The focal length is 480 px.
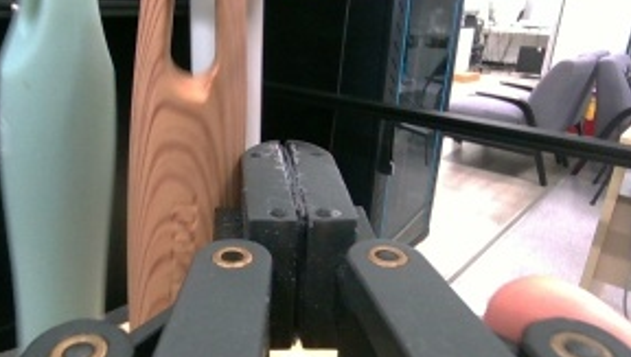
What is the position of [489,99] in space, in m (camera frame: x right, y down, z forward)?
(1.057, -0.489, 3.080)

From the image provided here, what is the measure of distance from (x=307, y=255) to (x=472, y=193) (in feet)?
9.924

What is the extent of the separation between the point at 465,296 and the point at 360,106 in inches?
40.75

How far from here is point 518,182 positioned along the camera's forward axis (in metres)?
3.197

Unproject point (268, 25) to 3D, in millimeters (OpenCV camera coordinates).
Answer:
(-148, -472, 1448)

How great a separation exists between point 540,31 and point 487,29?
474 millimetres

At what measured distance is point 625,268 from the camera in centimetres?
141.5

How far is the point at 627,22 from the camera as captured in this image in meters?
4.369

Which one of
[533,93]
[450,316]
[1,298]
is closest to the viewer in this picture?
[450,316]

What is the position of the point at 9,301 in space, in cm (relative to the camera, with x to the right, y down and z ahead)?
(-78.6, 31.8, 113.8)

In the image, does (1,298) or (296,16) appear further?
(296,16)

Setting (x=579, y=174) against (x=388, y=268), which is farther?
(x=579, y=174)

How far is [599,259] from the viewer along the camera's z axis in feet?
4.782

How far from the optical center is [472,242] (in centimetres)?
237.5

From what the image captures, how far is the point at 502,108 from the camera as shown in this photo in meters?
3.086

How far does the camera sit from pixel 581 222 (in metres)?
2.674

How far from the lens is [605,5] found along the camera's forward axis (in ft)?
14.524

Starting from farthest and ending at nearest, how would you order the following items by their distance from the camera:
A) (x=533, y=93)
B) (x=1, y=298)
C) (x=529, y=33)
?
1. (x=529, y=33)
2. (x=533, y=93)
3. (x=1, y=298)

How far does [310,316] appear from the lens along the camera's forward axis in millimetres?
83

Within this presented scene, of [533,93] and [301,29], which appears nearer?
[301,29]

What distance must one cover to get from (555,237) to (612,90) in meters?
1.165

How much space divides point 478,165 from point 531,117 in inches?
20.06

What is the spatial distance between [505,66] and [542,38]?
0.416 metres
